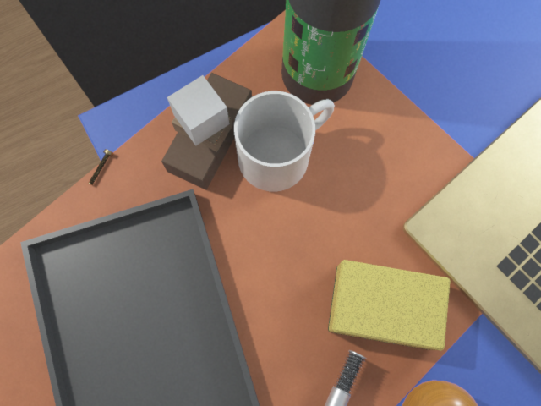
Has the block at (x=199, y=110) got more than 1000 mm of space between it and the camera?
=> No.
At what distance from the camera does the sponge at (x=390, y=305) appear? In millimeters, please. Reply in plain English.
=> Roughly 540 mm from the viewpoint.
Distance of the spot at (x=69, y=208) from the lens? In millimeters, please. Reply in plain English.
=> Depth: 603 mm.
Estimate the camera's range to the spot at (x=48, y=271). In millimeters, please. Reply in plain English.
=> Close to 581 mm.
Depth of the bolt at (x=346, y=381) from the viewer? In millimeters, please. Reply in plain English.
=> Around 530 mm.
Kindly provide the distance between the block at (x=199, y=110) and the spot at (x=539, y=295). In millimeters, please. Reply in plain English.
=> It's about 406 mm.
